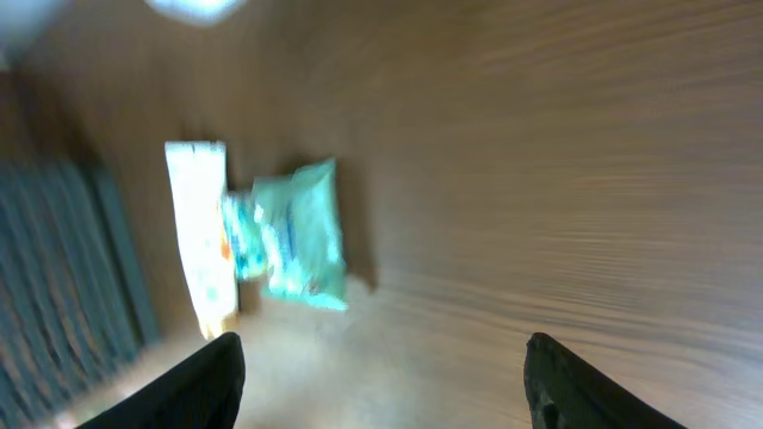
How far should the hand move laterally to line up with the teal packet near (298, 236)?
(A) 0.071 m to the left
(B) 0.071 m to the right
A
Distance the end effector must still advance to draw level with the teal packet near (298, 236)?
(A) 0.226 m
(B) 0.376 m
A
